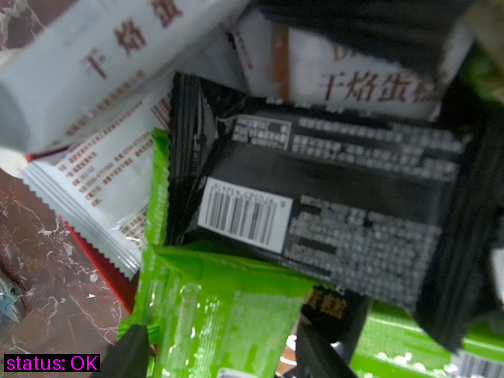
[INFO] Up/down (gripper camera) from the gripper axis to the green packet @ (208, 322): Up
